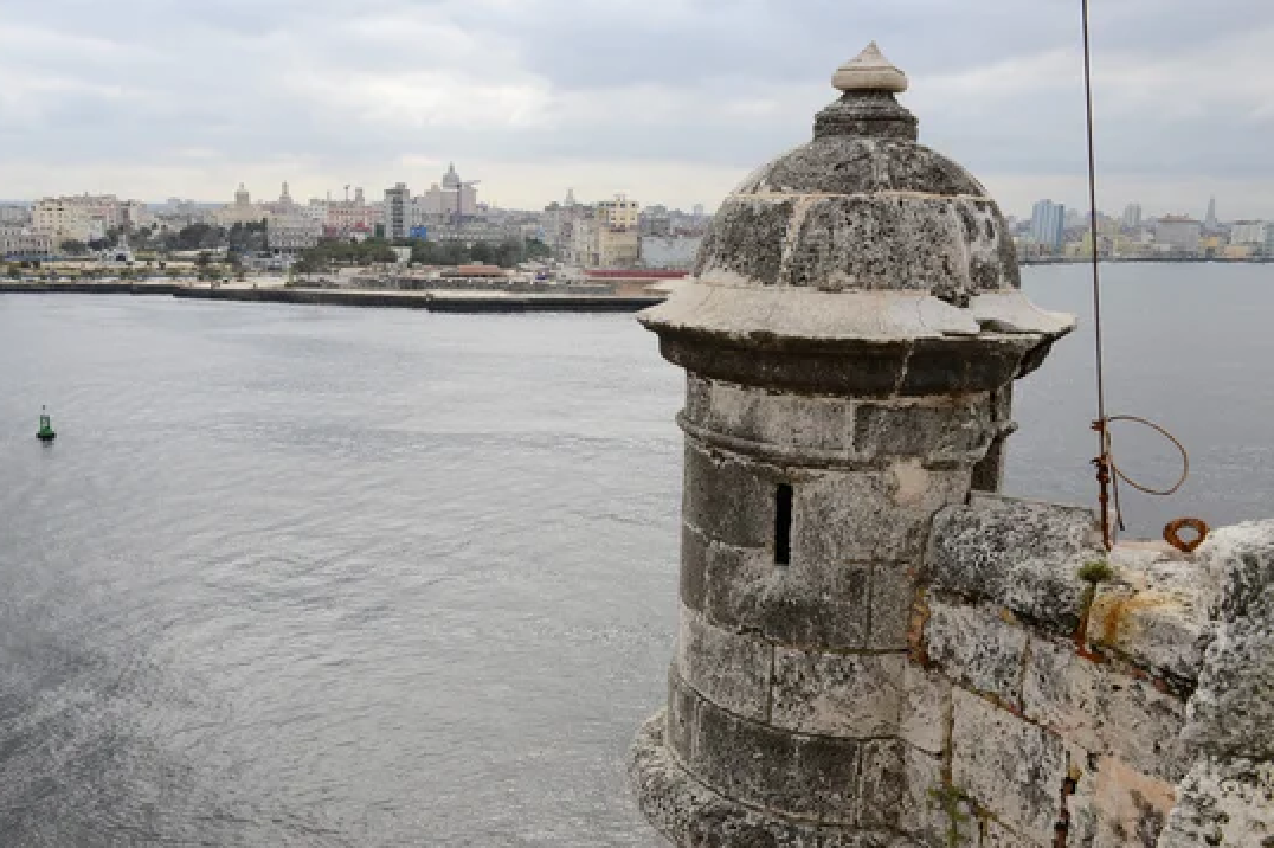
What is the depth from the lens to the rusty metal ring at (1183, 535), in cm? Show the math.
Edge pixels: (1162, 531), (1209, 531)
True span across the view ≈ 11.5 cm
Apparent span = 1209 - 1162 = 47 px
Focal length ≈ 1200 px
Distance from the camera = focal length × true span / apparent span = 1200 × 11.5 / 47 = 293.6 cm
